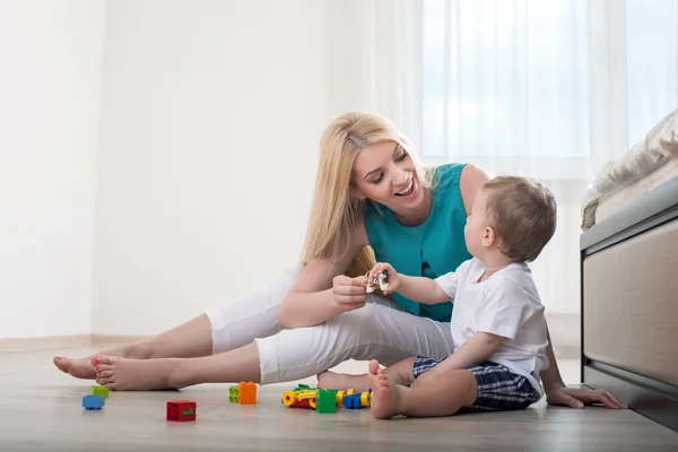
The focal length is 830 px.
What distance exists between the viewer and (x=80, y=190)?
417 cm

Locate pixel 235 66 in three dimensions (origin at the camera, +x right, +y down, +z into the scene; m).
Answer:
(-0.54, -0.83, 4.29)

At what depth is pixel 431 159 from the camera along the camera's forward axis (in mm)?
3994

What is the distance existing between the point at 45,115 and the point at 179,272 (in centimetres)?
103

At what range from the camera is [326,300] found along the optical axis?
5.32 ft

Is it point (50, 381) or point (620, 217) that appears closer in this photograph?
point (620, 217)

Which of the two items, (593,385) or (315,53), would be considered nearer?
(593,385)

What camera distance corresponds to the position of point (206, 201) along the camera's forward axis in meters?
4.28

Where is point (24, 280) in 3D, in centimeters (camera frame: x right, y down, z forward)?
(-136, 24, 356)

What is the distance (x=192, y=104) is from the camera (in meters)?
4.31

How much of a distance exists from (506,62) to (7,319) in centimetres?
251

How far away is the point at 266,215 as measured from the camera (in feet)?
13.9

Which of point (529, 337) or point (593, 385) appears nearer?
point (529, 337)

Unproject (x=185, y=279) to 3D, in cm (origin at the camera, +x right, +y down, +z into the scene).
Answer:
(-79, 28, 426)

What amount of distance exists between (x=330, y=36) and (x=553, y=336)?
1.80 m

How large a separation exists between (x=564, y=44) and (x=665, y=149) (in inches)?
104

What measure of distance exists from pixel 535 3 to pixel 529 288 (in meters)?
2.72

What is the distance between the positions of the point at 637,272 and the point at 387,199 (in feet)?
1.87

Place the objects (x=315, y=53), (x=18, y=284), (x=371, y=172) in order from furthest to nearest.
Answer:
(x=315, y=53) > (x=18, y=284) > (x=371, y=172)

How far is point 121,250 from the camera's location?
432 centimetres

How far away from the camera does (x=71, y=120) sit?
4.05m

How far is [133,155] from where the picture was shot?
171 inches

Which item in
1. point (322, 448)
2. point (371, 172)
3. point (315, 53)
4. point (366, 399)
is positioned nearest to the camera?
point (322, 448)
